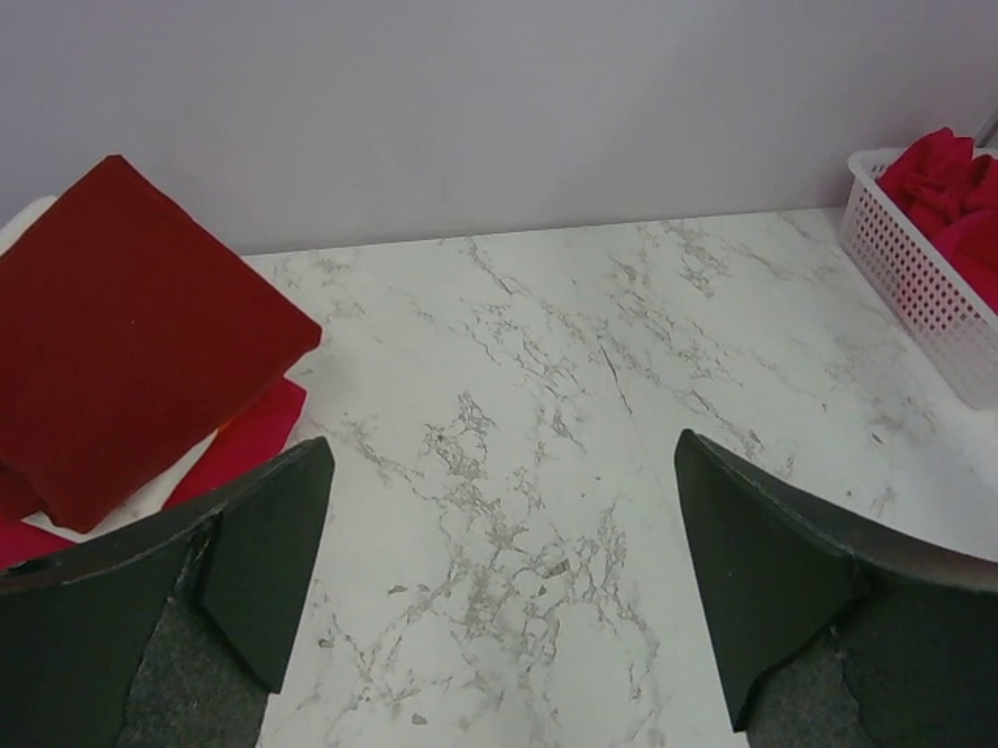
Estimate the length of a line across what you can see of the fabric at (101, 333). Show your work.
Physical size ≈ 18.7 cm
Edges: (16, 243), (201, 439)
Apparent size = √((201 - 16)² + (439 - 243)²) = 270 px
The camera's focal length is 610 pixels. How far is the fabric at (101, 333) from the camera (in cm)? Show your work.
Distance = focal length · physical size / apparent size = 610 · 18.7 / 270 = 42.2 cm
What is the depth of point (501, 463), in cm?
54.1
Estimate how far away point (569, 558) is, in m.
0.495
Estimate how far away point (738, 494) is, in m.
0.109
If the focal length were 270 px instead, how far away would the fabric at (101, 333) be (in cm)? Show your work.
Distance = focal length · physical size / apparent size = 270 · 18.7 / 270 = 18.7 cm
